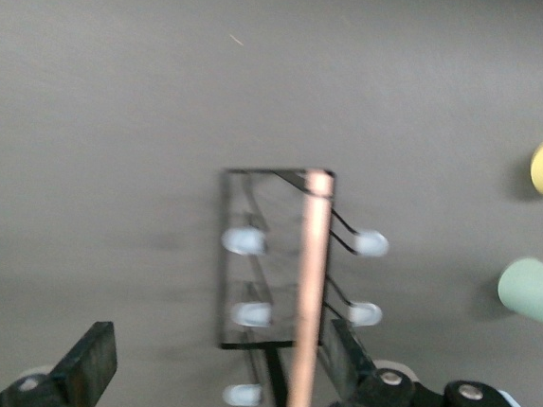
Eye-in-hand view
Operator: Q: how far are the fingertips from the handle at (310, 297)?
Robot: The gap is 4.3 in.
